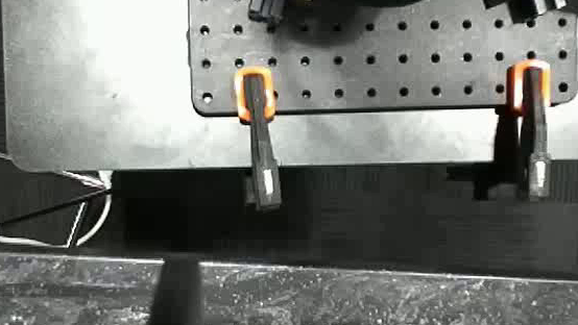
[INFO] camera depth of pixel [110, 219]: 149.0 centimeters.
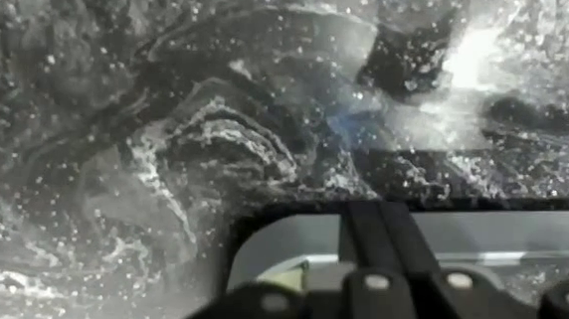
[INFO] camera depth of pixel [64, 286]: 25.8 centimeters.
